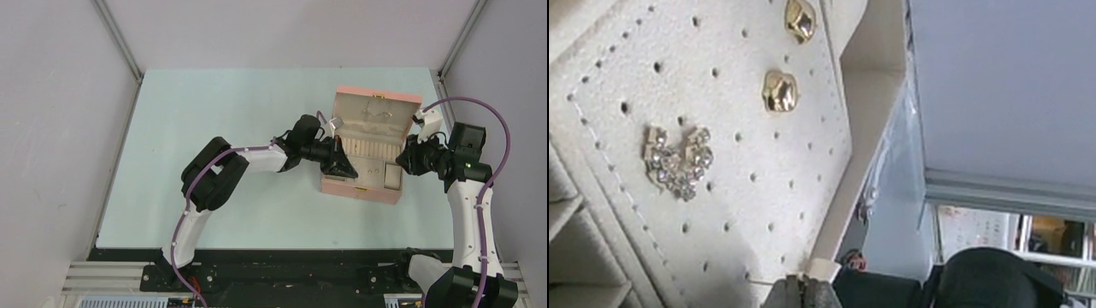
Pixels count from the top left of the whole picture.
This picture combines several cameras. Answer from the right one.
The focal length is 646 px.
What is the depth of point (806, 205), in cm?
18.7
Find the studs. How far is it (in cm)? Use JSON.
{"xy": [778, 91], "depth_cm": 15.8}
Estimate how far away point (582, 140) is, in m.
0.096
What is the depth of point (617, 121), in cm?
10.5
